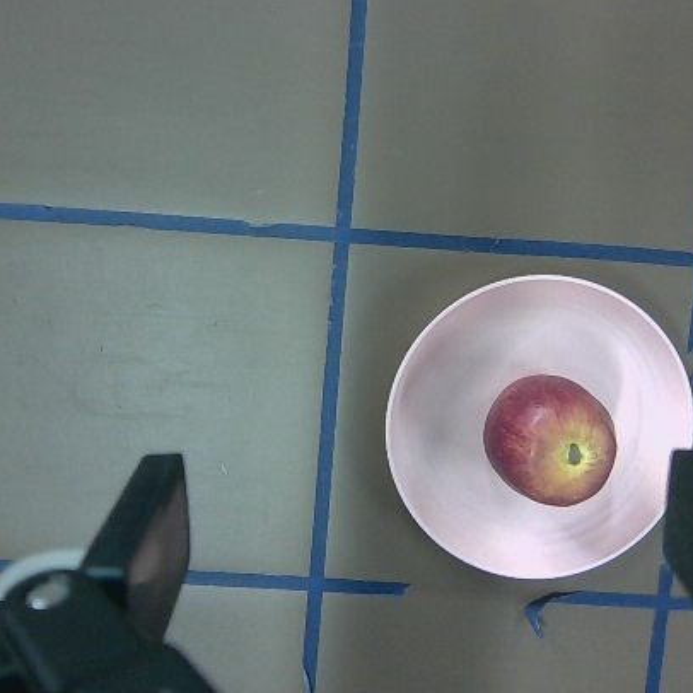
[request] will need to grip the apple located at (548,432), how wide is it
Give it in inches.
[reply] Approximately 3.0 in.
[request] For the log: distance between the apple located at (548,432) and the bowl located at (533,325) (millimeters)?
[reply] Approximately 86 mm.
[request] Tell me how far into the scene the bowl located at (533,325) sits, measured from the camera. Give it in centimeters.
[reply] Approximately 51.9 cm.
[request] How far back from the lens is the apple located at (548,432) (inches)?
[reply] Approximately 17.9 in.
